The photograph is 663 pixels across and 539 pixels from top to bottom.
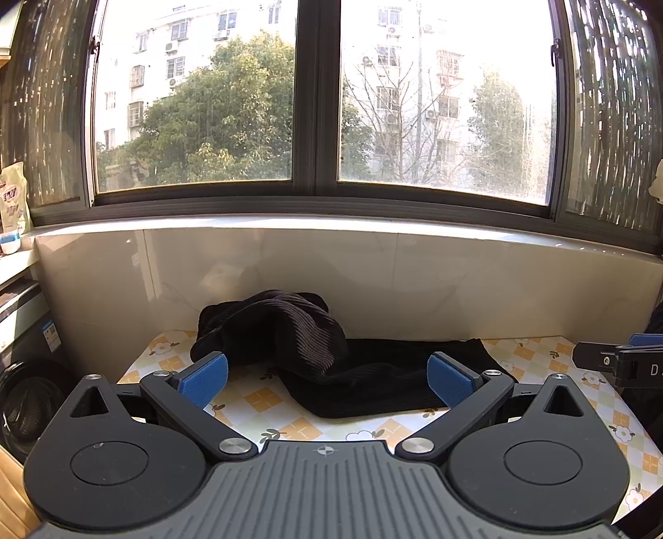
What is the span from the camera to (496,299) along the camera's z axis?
508 mm

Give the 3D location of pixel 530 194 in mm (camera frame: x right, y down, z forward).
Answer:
(408, -177, 527)

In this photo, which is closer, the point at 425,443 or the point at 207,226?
the point at 425,443

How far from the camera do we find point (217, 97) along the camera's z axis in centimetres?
47.5

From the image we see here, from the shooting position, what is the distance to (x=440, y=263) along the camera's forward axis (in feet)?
1.571

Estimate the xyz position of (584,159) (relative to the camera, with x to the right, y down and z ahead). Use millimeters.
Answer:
(539, -259, 457)

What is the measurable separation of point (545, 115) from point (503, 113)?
10.1 centimetres

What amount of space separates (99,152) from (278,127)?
0.442 meters

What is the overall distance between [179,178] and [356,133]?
359 millimetres

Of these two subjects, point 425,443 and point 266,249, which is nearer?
point 425,443

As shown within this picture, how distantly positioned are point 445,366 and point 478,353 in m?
0.427

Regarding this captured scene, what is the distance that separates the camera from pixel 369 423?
0.359 m

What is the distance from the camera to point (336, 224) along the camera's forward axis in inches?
18.64

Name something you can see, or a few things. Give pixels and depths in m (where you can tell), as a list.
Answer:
- detergent bag (12, 199)
- flower-patterned cloth (265, 400): 0.389 m
- washing machine (25, 398)

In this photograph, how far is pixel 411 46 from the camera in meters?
0.435

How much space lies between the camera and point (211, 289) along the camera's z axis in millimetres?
500

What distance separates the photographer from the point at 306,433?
34.2 cm

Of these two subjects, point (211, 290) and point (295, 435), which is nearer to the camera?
point (295, 435)
